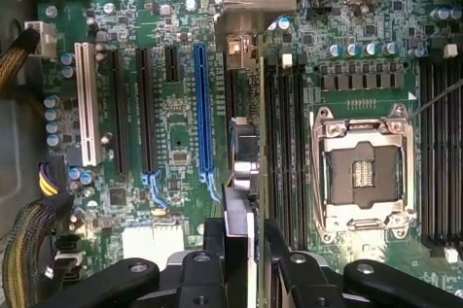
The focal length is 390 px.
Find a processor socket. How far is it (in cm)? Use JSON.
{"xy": [364, 156], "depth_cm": 28.0}
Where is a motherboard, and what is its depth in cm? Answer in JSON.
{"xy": [362, 54], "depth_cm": 27.7}
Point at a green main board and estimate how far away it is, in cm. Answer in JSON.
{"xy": [115, 203], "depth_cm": 28.2}
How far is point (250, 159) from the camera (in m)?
0.17
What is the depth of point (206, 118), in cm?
27.5
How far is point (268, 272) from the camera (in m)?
0.13
